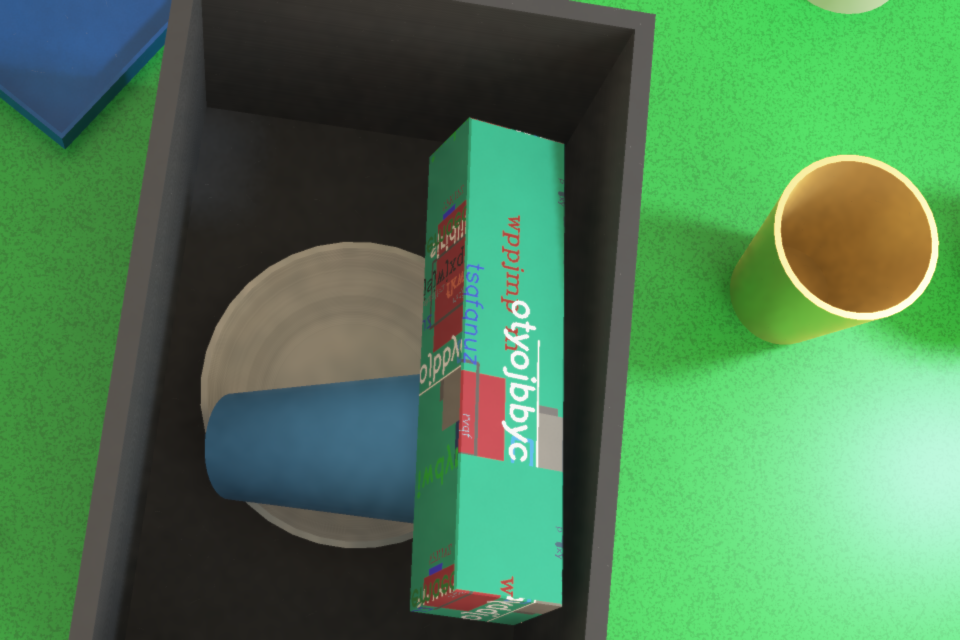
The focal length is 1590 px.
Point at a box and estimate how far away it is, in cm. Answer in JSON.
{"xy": [491, 379], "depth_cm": 62.7}
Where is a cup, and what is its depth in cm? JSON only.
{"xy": [319, 447], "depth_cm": 67.7}
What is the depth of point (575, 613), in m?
0.63
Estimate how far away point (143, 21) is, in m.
0.81
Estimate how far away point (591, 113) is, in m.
0.75
